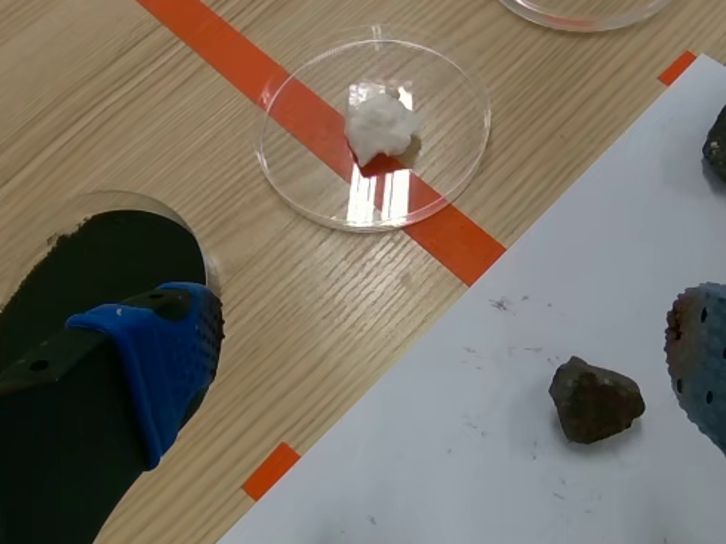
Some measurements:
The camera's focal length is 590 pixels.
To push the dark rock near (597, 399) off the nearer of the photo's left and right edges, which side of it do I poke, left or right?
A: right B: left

B

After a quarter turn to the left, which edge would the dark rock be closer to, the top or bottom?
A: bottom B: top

B

